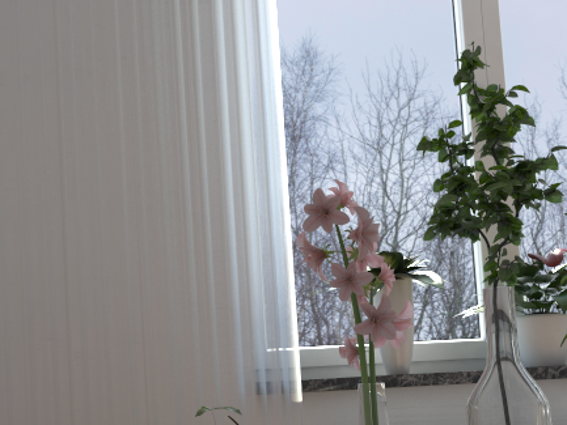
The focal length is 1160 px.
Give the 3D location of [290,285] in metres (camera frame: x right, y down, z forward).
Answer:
(0.01, 0.18, 2.83)

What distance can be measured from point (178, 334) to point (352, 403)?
48cm

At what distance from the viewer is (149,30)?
2.88 meters

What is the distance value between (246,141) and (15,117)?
57 centimetres

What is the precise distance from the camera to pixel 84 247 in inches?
108

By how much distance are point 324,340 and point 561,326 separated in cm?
61

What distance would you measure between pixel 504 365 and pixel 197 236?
1.98m

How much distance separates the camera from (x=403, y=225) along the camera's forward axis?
327cm

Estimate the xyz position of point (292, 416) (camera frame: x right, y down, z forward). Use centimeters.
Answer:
(2, 49, 279)

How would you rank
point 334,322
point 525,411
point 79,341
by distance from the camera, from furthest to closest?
point 334,322, point 79,341, point 525,411

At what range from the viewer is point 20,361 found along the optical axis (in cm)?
267

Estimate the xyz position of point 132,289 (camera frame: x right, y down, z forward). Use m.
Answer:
(-0.36, 0.18, 2.75)

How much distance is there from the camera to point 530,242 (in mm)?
3337

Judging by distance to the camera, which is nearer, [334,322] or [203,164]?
[203,164]

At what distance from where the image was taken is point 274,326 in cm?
282

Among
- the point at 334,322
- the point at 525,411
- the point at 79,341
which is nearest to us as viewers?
the point at 525,411

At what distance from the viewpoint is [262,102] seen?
2.90 meters

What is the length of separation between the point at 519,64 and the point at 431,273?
79 centimetres

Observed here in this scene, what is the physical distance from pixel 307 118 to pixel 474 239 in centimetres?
238

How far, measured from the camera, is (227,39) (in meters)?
2.88

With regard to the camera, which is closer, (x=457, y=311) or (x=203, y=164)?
(x=203, y=164)

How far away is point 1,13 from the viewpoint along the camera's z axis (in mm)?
2777
